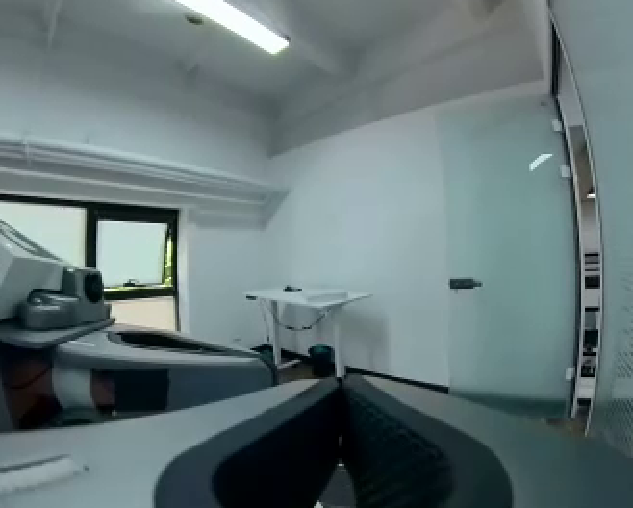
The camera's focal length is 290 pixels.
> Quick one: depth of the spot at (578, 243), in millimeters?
1487 mm.
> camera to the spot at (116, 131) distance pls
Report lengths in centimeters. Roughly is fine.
233 cm.
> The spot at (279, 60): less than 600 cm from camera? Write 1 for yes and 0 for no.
1
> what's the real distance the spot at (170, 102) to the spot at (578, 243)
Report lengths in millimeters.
3775 mm.
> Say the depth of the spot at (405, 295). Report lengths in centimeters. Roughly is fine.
239 cm.
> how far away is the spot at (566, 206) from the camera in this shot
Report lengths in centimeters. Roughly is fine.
151 cm.
